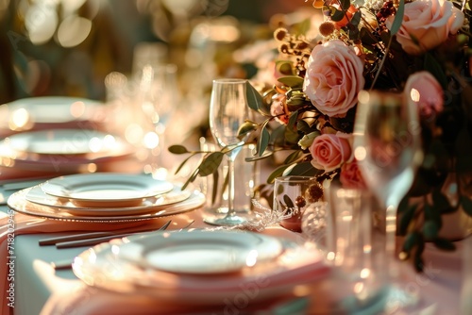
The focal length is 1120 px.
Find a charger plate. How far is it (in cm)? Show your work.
Pixel: (201, 285)
Edges: (73, 270), (328, 273)
Span in the image = sqrt((328 - 73)**2 + (273 - 270)**2) = 255 px
Actual span ~ 27.8 cm
Distance = focal length * actual span / span in the image = 1120 * 27.8 / 255 = 122.1 cm
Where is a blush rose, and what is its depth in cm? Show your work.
Pixel: (333, 78)
Edges: (332, 116), (335, 40)
Span in the image = sqrt((335 - 332)**2 + (116 - 40)**2) = 76 px
Actual span ~ 10.1 cm
Distance = focal length * actual span / span in the image = 1120 * 10.1 / 76 = 148.8 cm
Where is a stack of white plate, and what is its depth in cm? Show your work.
Pixel: (106, 197)
Edges: (8, 201), (204, 197)
Span in the image = sqrt((204 - 8)**2 + (201 - 197)**2) = 196 px
Actual span ~ 29.0 cm
Distance = focal length * actual span / span in the image = 1120 * 29.0 / 196 = 165.7 cm
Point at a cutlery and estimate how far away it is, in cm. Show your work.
Pixel: (103, 239)
Edges: (56, 247), (168, 225)
Span in the image = sqrt((168 - 56)**2 + (247 - 225)**2) = 114 px
Actual span ~ 15.5 cm
Distance = focal length * actual span / span in the image = 1120 * 15.5 / 114 = 152.3 cm
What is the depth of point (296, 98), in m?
1.57
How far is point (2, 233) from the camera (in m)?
1.58
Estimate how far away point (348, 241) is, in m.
1.25
